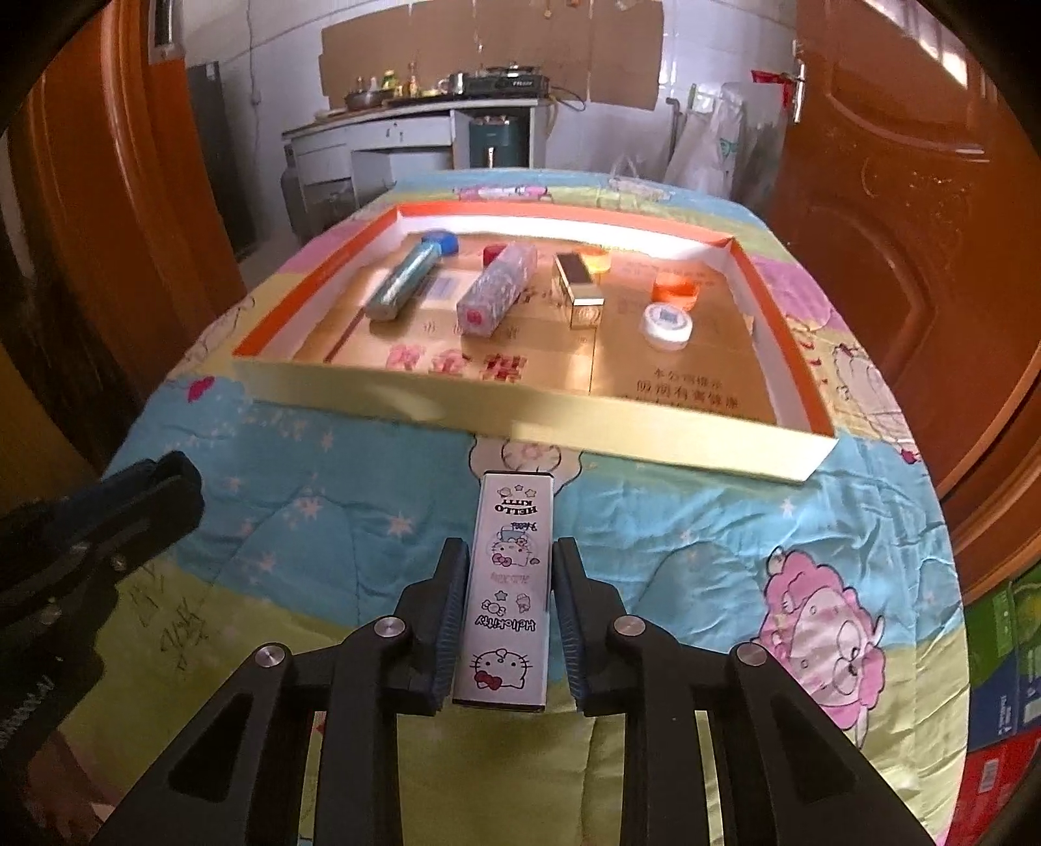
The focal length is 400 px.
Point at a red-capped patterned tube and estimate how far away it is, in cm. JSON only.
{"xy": [498, 297], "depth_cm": 21.0}
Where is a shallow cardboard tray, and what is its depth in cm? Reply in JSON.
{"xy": [521, 423], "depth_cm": 16.4}
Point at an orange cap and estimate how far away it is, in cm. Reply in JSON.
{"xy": [675, 290], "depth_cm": 23.4}
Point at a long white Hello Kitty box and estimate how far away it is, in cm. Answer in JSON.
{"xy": [508, 599], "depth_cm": 10.9}
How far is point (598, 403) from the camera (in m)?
0.145
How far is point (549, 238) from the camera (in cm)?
30.7
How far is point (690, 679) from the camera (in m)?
0.066
